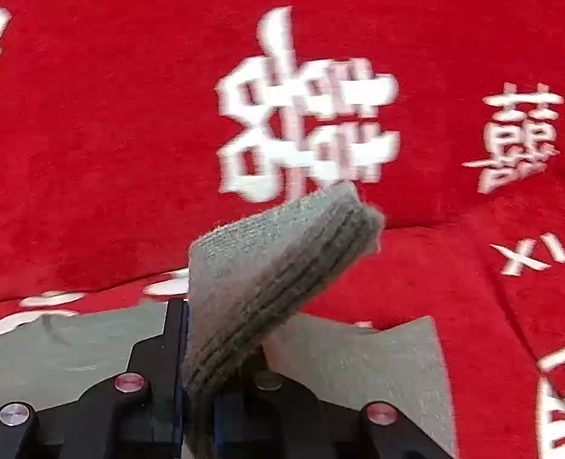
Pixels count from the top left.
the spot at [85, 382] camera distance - 0.295 meters.
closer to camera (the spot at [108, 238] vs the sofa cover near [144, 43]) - The sofa cover near [144, 43].
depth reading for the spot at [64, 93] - 0.297 meters.
